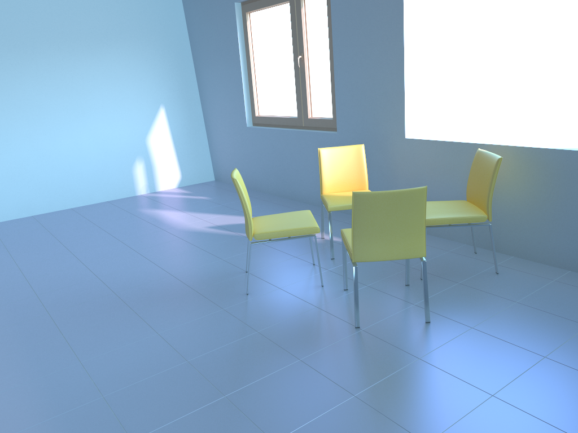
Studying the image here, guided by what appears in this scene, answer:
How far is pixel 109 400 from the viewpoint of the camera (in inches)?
81.8

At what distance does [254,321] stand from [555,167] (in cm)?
192

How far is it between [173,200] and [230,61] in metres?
1.64

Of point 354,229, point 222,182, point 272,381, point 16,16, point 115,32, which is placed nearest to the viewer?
point 272,381

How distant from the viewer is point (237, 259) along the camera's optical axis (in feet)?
11.7

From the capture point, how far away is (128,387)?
7.06 ft

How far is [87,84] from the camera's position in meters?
5.44

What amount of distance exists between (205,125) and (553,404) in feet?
17.1

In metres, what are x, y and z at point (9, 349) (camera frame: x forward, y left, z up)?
(2.55, 1.42, -0.68)

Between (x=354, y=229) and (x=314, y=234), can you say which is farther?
(x=314, y=234)

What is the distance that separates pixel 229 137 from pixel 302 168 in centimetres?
139

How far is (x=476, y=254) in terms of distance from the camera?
3303 millimetres

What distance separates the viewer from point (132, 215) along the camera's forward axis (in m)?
4.98

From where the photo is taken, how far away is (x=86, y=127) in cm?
546

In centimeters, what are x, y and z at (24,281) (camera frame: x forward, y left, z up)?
(346, 183, -45)

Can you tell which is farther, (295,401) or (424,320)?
(424,320)

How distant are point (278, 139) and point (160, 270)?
6.90 feet

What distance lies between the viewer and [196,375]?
2.20 metres

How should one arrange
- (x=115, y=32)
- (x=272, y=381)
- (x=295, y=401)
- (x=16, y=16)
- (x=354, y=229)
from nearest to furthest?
(x=295, y=401) → (x=272, y=381) → (x=354, y=229) → (x=16, y=16) → (x=115, y=32)

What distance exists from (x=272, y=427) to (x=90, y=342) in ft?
3.95

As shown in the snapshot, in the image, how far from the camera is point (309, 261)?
3407 millimetres

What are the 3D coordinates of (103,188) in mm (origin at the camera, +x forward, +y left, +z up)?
(5648, 2092, 315)

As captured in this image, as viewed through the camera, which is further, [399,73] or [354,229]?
[399,73]
